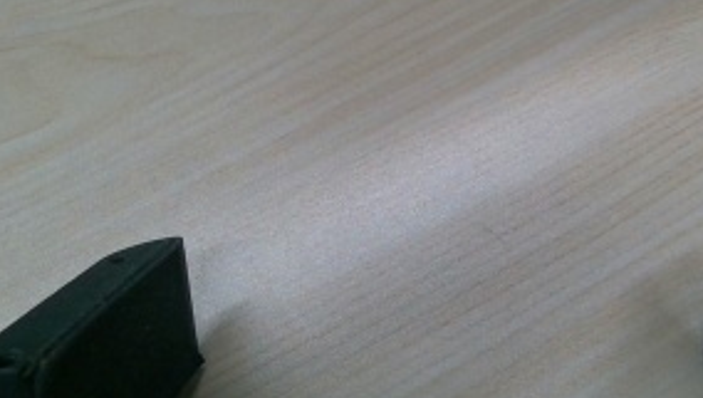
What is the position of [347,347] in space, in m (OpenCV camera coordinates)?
(-0.001, 0.027, 0.098)

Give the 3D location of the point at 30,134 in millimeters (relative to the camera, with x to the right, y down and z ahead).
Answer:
(-72, -14, 129)

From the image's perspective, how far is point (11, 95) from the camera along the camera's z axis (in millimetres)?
135

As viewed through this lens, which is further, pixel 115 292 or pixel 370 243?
pixel 370 243

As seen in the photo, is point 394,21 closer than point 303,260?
No

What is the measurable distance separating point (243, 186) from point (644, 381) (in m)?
0.087

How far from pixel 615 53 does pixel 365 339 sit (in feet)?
0.298

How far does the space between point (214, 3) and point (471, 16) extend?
0.066m

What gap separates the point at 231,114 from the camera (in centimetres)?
12.6

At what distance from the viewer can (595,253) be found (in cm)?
10.2

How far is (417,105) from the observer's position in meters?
0.123

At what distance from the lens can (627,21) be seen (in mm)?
131

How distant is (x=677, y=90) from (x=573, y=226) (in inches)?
1.79

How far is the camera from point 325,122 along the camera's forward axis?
123 mm

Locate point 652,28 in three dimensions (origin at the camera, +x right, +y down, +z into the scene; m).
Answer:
(0.075, -0.043, 0.129)

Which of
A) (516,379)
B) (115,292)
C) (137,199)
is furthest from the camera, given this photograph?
(137,199)

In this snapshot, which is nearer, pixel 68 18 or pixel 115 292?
pixel 115 292

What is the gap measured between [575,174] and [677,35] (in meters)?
0.050

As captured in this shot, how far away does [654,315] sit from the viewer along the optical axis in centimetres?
9.5

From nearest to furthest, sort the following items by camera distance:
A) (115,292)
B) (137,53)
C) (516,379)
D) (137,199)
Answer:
(115,292), (516,379), (137,199), (137,53)

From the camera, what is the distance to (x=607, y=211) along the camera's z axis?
4.19 inches

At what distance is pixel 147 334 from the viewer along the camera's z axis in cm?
7.5

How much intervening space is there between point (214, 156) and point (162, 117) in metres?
0.017
